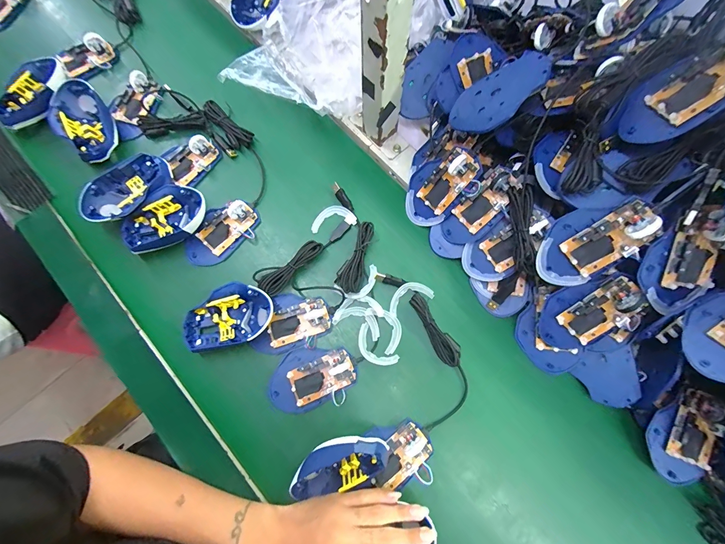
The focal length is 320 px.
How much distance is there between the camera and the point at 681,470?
0.356 meters

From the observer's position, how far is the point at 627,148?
0.323 m

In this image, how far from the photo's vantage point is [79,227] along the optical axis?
1.468ft

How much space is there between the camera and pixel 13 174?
464 millimetres

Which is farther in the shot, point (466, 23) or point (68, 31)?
point (68, 31)

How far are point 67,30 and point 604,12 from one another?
2.663 feet

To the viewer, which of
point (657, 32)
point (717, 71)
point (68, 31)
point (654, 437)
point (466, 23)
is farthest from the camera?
point (68, 31)

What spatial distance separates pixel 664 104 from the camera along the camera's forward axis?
284 mm

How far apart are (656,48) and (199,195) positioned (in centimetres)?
51.9

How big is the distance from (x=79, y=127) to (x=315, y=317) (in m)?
0.439

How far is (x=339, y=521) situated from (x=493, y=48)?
1.863ft

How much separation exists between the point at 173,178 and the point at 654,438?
0.690m

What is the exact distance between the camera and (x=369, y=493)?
0.345 meters

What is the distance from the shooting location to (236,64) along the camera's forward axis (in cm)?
45.0

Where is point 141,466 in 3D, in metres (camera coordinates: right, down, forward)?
(-0.237, 0.209, 0.341)

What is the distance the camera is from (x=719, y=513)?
13.74 inches

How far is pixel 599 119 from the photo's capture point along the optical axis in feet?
1.054

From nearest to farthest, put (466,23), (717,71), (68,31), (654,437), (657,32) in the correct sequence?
1. (717,71)
2. (657,32)
3. (654,437)
4. (466,23)
5. (68,31)

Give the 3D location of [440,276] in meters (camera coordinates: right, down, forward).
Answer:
(0.133, 0.007, 0.538)

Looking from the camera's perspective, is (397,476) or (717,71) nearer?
(717,71)

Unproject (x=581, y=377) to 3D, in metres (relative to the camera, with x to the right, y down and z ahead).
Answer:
(0.270, 0.131, 0.392)

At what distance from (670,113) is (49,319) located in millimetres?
1024

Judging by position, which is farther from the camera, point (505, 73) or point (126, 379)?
point (126, 379)
